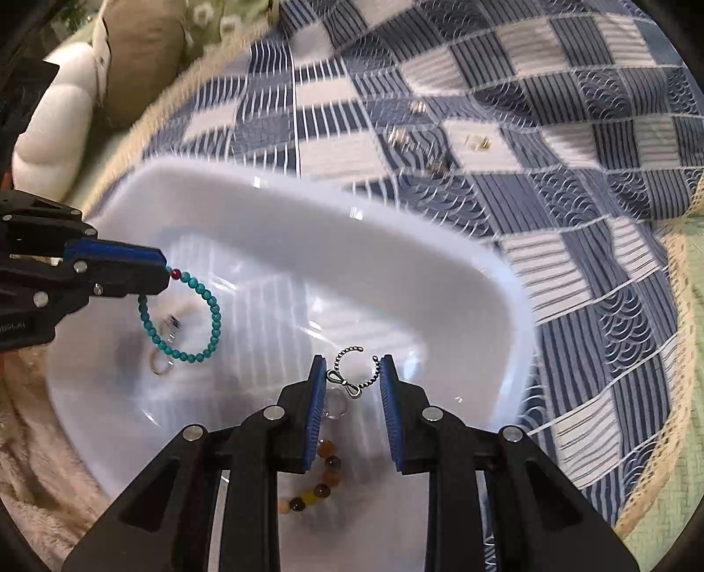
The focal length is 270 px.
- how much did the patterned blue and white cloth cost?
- can't tell what it cost just from the photo.
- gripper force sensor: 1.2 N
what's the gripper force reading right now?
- 1.2 N
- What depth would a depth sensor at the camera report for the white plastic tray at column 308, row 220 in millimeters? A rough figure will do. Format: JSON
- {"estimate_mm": 131}
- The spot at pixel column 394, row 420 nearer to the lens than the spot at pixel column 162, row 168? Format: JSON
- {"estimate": true}
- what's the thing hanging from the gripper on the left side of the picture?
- a turquoise beaded bracelet
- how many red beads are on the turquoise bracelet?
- there's one red bead that i can see.
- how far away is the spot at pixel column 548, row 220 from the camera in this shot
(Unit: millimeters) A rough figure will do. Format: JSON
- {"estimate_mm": 194}
